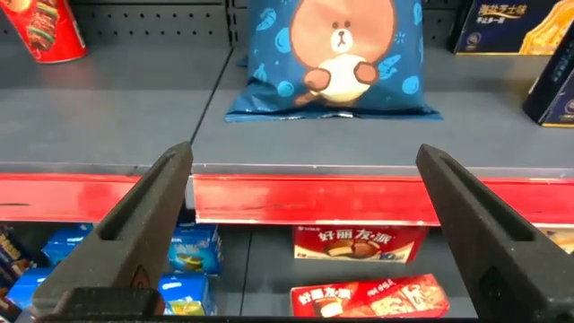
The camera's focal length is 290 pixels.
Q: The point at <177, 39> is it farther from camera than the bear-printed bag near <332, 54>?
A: Yes
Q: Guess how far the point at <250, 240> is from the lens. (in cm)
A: 64.7 centimetres
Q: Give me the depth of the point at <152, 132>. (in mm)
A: 271 millimetres
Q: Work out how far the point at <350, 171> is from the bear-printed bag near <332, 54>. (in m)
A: 0.099 metres
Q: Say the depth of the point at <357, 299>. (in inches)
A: 17.7 inches
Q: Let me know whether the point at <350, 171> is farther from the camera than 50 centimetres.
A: No
